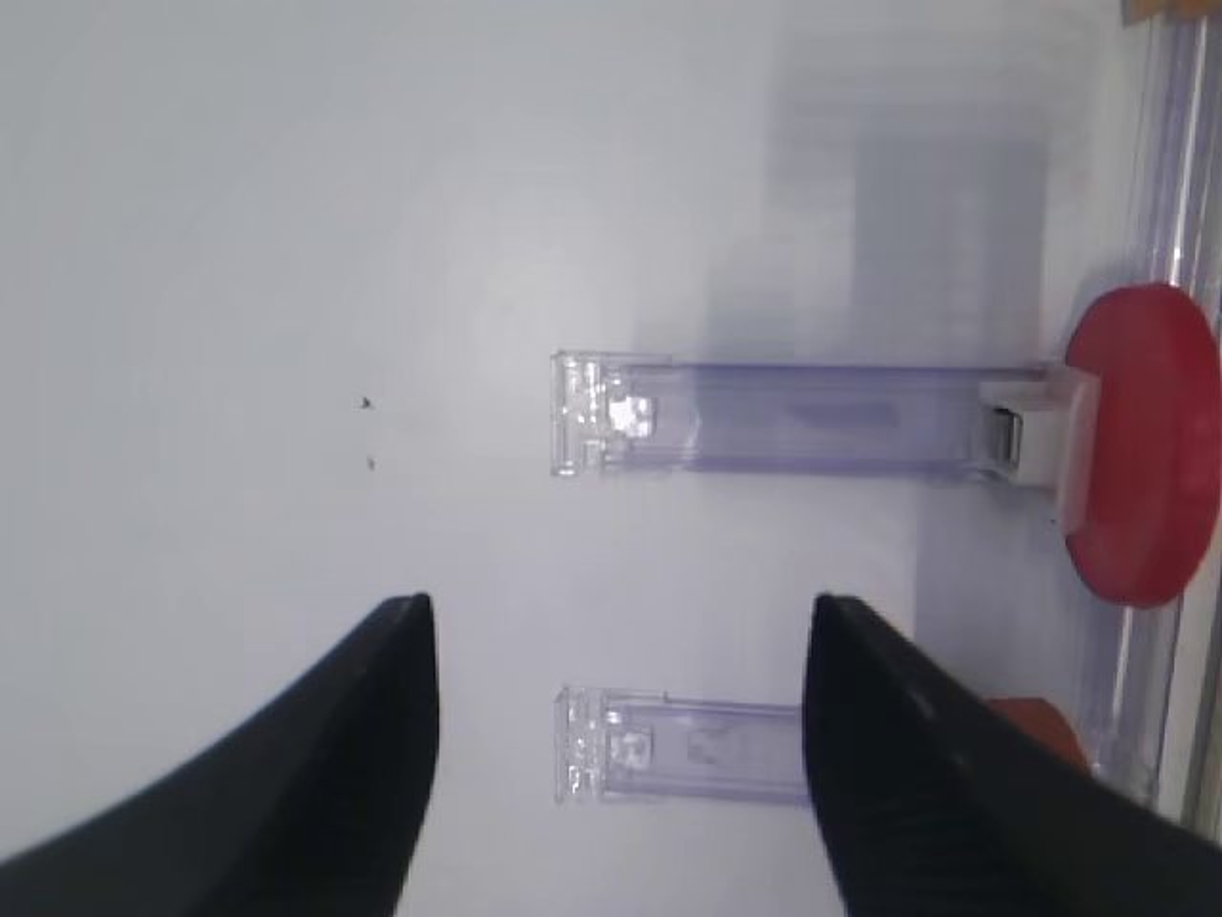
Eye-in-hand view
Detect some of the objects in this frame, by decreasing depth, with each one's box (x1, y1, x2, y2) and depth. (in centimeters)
clear plastic tube: [556, 688, 810, 806]; 31.5 cm
clear plastic tube: [552, 352, 1044, 478]; 29.2 cm
red round disc: [1065, 285, 1222, 608]; 20.7 cm

